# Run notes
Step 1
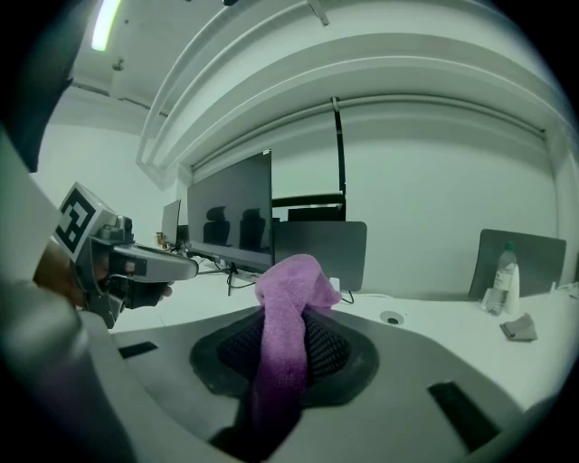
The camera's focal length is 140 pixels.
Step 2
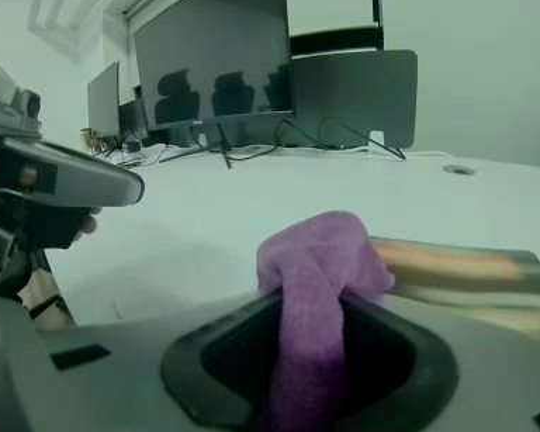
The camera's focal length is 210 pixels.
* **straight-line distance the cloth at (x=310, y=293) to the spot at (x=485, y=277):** 15.0cm
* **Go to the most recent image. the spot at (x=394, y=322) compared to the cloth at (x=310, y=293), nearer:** The spot at (x=394, y=322)
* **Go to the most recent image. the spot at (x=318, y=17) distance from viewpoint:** 57.4cm
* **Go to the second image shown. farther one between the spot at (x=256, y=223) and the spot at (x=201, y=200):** The spot at (x=201, y=200)
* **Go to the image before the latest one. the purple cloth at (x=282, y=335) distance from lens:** 7.0cm
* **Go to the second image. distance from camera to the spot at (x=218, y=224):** 27.8cm
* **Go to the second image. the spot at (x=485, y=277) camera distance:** 11.4cm
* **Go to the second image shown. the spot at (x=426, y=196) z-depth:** 25.2cm
